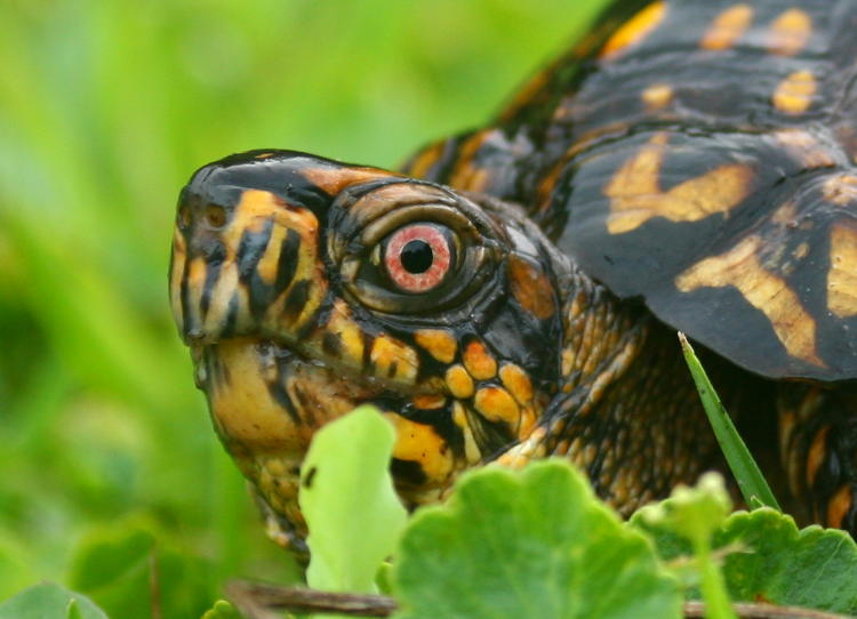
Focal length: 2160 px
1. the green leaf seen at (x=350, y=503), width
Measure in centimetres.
roughly 0.8 centimetres
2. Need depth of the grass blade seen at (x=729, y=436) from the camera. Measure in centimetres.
roughly 18.6 centimetres
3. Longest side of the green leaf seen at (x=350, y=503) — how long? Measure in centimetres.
roughly 1.4 centimetres
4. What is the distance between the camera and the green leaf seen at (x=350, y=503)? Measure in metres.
roughly 0.163 metres
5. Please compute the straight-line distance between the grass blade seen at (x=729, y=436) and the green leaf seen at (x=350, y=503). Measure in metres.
roughly 0.040 metres
